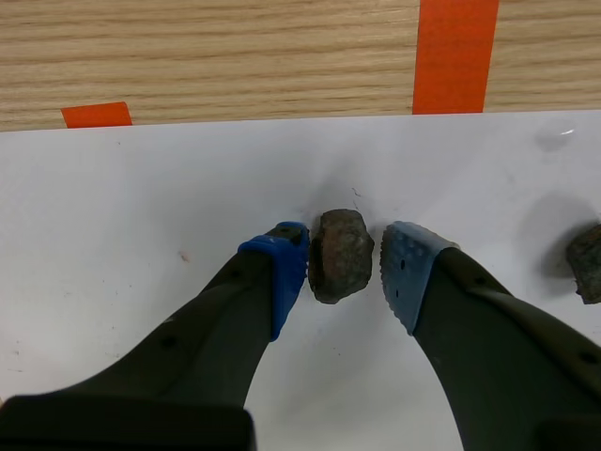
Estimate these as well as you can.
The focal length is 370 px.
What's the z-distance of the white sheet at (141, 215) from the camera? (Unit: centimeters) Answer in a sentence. In this image, the depth of the white sheet at (141, 215) is roughly 12 cm.
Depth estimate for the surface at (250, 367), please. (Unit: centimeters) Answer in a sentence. The surface at (250, 367) has a depth from the camera of 10 cm.
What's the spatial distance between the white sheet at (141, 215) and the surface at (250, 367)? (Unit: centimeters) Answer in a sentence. The estimated distance from the surface at (250, 367) to the white sheet at (141, 215) is 6 cm.
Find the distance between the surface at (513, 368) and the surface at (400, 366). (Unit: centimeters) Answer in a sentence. Between the surface at (513, 368) and the surface at (400, 366), the distance is 7 cm.
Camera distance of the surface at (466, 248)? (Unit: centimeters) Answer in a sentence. The picture puts the surface at (466, 248) at a depth of 13 cm.
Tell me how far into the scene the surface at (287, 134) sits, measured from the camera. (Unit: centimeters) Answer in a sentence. The estimated depth of the surface at (287, 134) from the camera is 11 cm.
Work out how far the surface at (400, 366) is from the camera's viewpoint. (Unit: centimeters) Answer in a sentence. The distance between the lens and the surface at (400, 366) is 15 cm.
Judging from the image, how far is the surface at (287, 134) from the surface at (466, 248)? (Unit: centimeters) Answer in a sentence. The straight-line distance between the surface at (287, 134) and the surface at (466, 248) is 7 cm.
